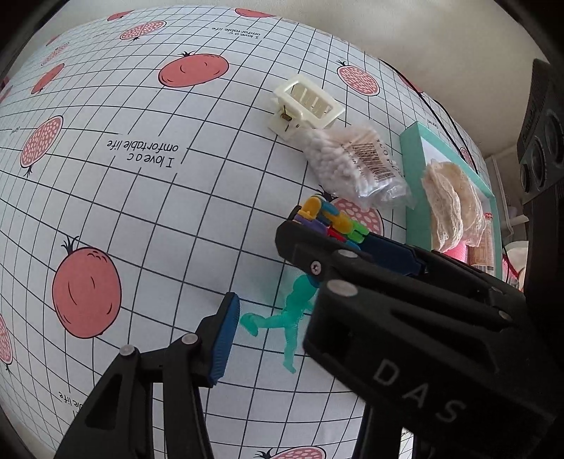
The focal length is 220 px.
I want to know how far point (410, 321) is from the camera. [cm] 3.5 centimeters.
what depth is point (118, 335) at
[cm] 10.1 centimeters.
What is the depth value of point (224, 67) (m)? 0.155 meters.
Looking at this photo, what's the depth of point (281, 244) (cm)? 10.6 centimeters.
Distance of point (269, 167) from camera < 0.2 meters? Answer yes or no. Yes.
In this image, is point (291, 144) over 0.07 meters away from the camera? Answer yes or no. Yes.
